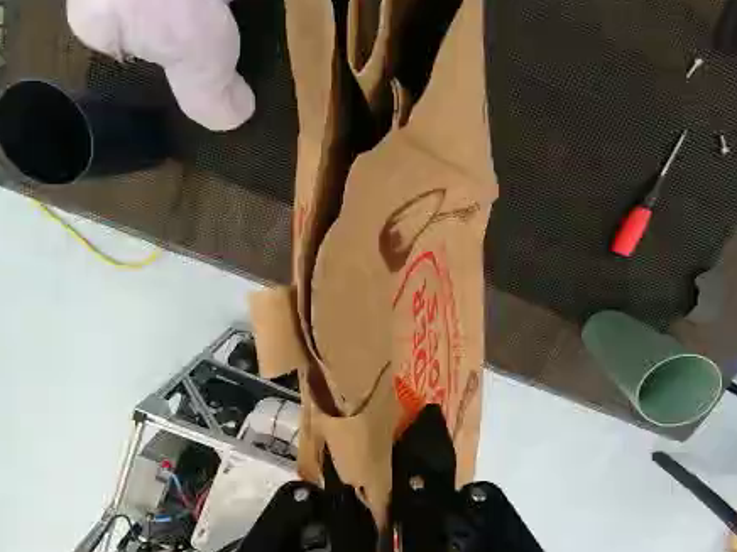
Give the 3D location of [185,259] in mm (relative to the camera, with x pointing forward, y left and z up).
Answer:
(1249, 550, 47)

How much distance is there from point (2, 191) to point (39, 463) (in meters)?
0.94

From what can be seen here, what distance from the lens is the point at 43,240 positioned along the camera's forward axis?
1.24 meters

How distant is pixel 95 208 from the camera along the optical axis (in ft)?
1.85

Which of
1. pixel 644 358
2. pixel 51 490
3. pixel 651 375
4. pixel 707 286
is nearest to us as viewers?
pixel 644 358

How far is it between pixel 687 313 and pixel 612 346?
0.17 m

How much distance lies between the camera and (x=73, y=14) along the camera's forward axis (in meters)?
0.38

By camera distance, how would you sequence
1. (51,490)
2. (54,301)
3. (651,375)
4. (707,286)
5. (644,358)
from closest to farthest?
(644,358) < (651,375) < (707,286) < (54,301) < (51,490)

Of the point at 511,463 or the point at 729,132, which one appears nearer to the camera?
the point at 729,132

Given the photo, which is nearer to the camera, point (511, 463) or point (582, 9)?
point (582, 9)

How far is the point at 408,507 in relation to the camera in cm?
11.3

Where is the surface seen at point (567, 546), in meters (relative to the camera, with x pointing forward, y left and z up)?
(1.432, -0.778, -1.058)

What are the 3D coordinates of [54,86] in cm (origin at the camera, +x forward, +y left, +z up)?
(37.7, 27.2, 16.3)

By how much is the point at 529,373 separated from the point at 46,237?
1.38m

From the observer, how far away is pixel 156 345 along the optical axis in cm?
131.2

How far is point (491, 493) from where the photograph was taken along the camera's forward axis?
114 mm

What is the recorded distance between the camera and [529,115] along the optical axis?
51.7cm

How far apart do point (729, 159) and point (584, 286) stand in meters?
0.24

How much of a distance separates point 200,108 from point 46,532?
1.87 meters

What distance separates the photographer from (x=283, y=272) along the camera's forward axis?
0.57m

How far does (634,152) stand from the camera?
1.697ft

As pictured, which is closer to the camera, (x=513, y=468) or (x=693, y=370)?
(x=693, y=370)

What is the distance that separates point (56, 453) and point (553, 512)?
1.82 meters
